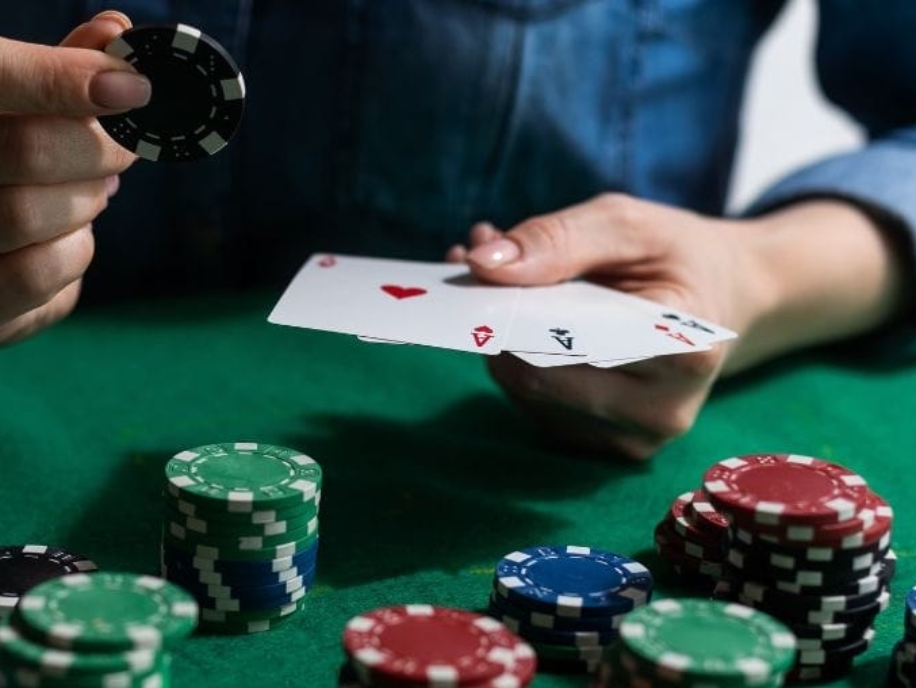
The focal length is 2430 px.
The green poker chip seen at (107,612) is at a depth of 21in.
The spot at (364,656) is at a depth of 21in.
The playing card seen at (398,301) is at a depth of 27in.
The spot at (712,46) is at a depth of 36in.
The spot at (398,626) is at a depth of 22in.
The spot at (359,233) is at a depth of 35in.
